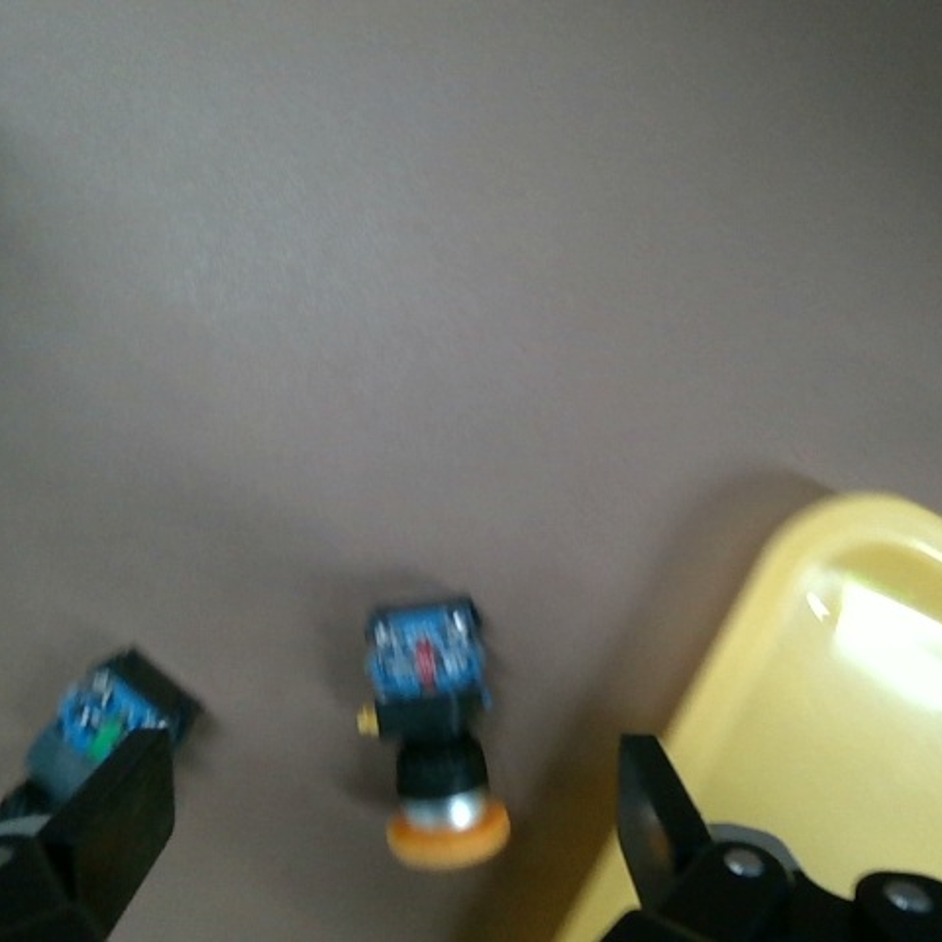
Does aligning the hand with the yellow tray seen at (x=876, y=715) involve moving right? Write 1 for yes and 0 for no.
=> 1
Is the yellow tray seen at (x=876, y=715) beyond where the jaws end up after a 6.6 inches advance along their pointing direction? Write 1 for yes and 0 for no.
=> 0
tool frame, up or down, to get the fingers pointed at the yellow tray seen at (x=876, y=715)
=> down
